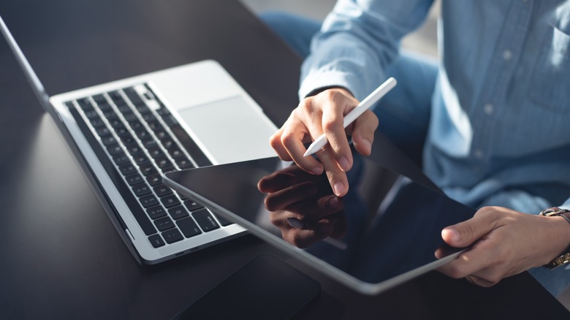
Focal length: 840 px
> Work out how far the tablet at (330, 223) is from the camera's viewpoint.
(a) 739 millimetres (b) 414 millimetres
a
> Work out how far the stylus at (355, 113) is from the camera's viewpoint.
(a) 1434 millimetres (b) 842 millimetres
b
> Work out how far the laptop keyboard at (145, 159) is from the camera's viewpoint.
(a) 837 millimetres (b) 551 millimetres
a
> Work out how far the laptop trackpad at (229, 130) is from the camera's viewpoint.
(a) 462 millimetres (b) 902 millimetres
b
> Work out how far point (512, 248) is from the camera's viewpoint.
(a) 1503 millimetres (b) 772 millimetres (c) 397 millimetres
b
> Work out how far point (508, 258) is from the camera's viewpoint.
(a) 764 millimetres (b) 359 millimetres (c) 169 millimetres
a
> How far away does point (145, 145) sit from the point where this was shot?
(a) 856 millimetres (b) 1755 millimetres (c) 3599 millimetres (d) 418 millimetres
a
